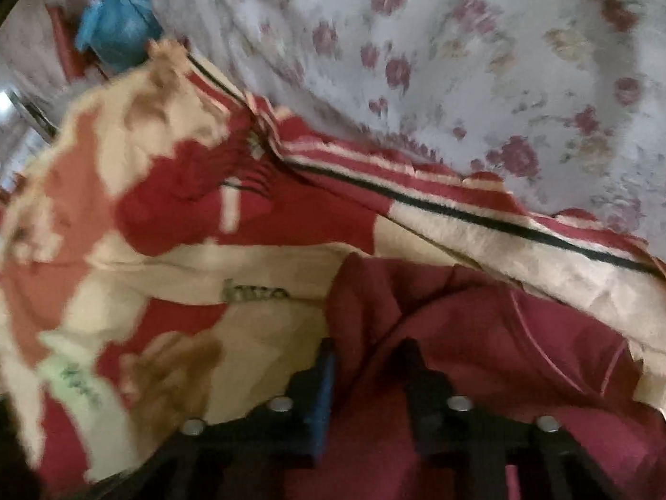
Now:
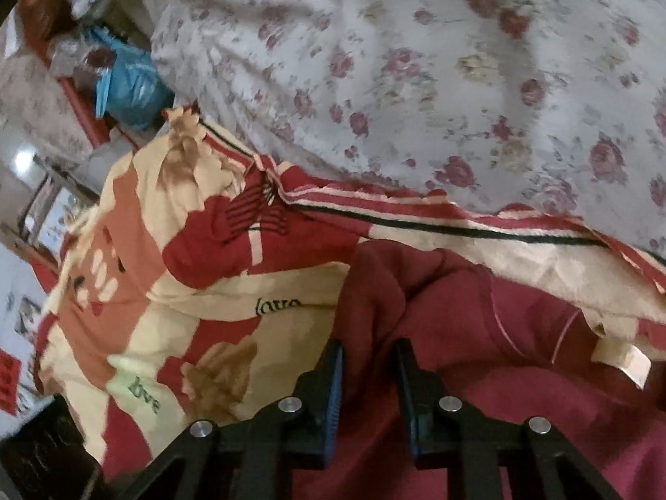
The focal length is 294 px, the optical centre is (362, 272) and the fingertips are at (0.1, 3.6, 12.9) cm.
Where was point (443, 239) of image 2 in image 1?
[488, 235]
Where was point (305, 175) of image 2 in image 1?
[306, 127]
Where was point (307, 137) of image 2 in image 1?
[320, 81]
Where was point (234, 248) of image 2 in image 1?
[202, 208]
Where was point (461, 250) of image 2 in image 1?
[512, 255]
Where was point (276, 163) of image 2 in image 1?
[273, 107]
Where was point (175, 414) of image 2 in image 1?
[117, 416]
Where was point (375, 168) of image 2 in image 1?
[408, 130]
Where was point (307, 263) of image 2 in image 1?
[298, 240]
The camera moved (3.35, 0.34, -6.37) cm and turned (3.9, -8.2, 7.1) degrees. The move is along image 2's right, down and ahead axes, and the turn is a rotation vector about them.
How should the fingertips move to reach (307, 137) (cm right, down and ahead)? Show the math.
Match in image 1: (320, 81)
Lens distortion: too large to triangulate
Estimated depth ≈ 26.7 cm
Right of the camera ≈ -5.5 cm
Down from the camera ≈ -13.5 cm
From the fingertips = (right, down, depth) - fingertips = (-5.5, -13.5, 26.7) - (0.1, 3.6, 12.9) = (-5.6, -17.1, 13.8) cm
Is that point where the fingertips would close? no
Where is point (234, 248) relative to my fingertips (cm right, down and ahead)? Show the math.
Match in image 1: (202, 208)
Lens distortion: too large to triangulate
Estimated depth ≈ 28.8 cm
Right of the camera ≈ -13.4 cm
Down from the camera ≈ -2.6 cm
From the fingertips = (right, down, depth) - fingertips = (-13.4, -2.6, 28.8) - (0.1, 3.6, 12.9) = (-13.5, -6.2, 15.9) cm
Is that point where the fingertips would close? no
